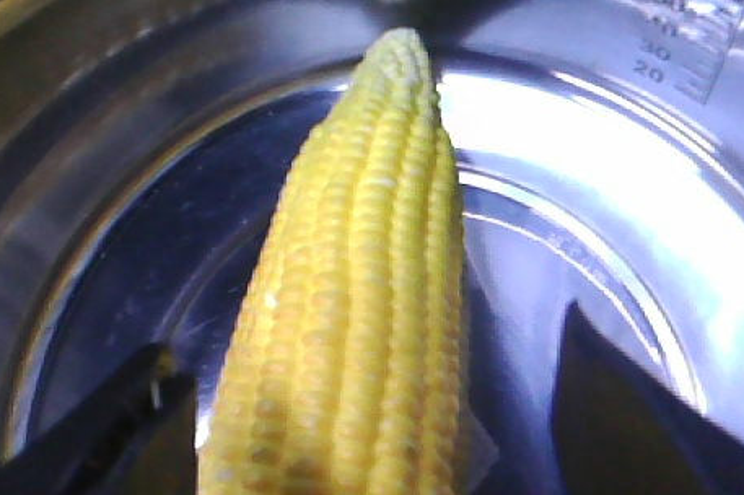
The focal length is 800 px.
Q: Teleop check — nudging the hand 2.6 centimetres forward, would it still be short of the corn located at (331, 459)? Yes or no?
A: No
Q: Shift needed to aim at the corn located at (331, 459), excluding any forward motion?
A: Left by 0.7 centimetres and down by 2.0 centimetres
